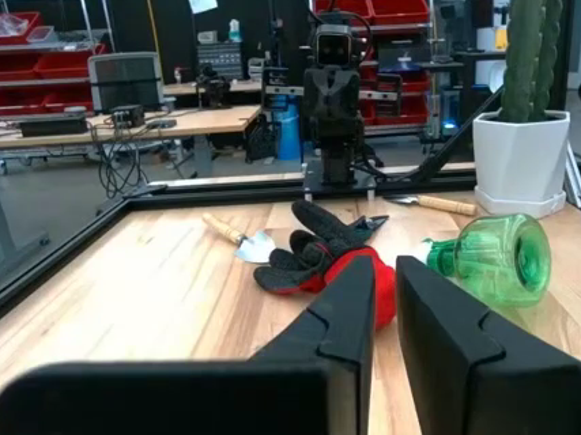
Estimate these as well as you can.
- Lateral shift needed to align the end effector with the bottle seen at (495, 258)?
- From here, 12.4 centimetres to the right.
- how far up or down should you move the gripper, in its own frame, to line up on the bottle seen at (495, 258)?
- It's 12.8 centimetres down in the gripper's frame.
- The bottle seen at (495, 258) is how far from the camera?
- It's roughly 39.8 centimetres from the lens.
